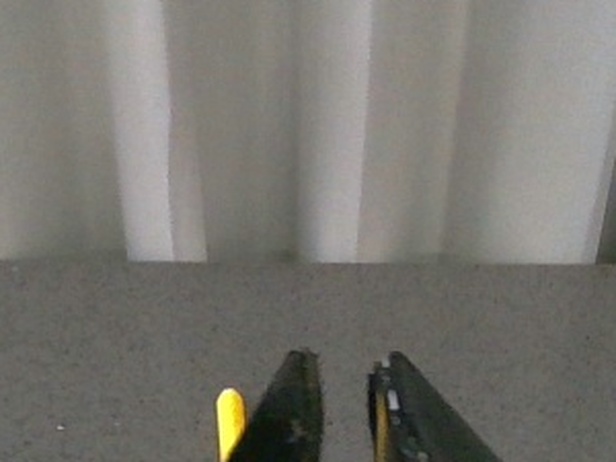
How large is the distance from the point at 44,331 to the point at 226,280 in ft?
0.471

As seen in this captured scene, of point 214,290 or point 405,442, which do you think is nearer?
point 405,442

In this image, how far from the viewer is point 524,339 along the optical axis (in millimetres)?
582

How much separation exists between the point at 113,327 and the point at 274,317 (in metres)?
0.115

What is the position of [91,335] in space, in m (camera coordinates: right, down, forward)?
(-0.153, 0.074, 0.573)

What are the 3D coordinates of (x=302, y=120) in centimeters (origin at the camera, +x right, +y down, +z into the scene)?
(-0.4, -8.5, 62.1)

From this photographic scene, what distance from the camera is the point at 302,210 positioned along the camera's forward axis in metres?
0.665

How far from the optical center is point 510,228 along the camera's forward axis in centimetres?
67.9

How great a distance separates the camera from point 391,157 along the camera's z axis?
62.8 centimetres

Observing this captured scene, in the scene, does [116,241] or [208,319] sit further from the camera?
[116,241]

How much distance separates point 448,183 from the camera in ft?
2.215

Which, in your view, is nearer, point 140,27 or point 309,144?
point 140,27

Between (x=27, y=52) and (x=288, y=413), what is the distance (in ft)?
1.872

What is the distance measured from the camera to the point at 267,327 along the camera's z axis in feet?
1.932

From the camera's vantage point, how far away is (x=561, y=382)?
1.786 feet

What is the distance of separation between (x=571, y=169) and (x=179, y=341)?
12.72 inches

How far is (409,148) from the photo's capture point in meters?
0.639

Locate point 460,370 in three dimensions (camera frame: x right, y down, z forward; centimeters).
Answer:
(10.0, 9.2, 55.2)

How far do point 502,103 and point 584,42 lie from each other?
0.074 metres

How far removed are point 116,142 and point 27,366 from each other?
7.10 inches

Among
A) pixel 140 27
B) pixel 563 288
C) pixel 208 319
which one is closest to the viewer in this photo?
pixel 140 27

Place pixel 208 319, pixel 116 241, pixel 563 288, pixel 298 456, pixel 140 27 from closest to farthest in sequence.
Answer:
pixel 298 456
pixel 140 27
pixel 208 319
pixel 563 288
pixel 116 241

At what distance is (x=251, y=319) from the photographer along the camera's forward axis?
0.595 m
